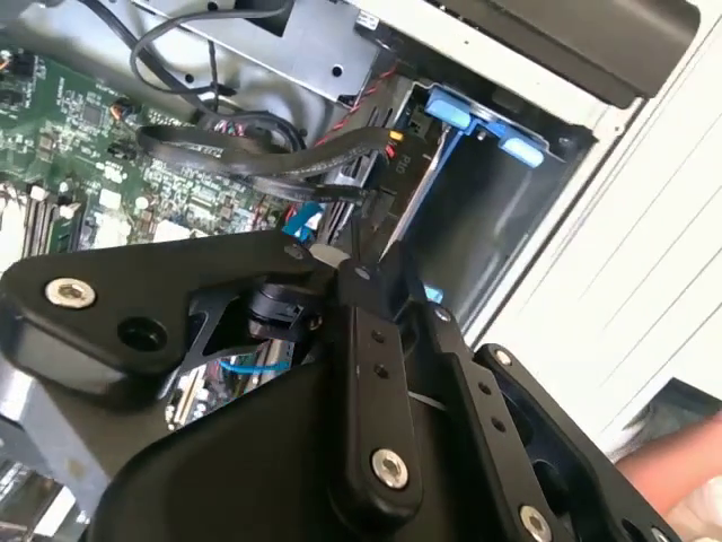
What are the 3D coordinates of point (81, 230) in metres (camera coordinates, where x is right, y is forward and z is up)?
(-0.206, 0.329, 0.028)

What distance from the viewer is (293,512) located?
0.201 feet

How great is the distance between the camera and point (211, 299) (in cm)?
8.9

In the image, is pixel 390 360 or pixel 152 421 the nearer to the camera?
pixel 152 421

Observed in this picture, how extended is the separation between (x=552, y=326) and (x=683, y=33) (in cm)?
28.4

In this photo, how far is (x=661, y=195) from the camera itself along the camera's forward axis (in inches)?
13.29

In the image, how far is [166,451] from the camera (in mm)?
61

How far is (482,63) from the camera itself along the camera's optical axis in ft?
0.48

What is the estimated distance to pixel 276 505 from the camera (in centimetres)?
6.1

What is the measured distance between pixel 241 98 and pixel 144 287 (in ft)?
0.82

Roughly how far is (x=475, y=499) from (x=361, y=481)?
0.02 meters

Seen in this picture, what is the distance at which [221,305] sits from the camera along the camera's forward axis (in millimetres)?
93

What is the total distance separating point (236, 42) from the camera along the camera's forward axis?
0.671ft

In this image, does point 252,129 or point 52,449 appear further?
point 252,129

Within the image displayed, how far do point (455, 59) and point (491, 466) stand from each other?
0.410ft

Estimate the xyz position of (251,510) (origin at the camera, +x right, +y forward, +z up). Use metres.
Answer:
(-0.014, 0.059, -0.032)

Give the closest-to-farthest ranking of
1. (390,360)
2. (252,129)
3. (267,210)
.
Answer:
(390,360), (252,129), (267,210)

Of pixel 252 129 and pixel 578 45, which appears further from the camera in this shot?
pixel 252 129

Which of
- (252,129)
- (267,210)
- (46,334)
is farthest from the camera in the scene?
(267,210)

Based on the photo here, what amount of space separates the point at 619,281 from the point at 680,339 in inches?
3.79

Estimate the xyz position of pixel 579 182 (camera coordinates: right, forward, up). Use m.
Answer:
(0.081, 0.164, 0.032)

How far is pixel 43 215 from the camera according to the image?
0.31 m

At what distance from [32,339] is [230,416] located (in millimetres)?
31
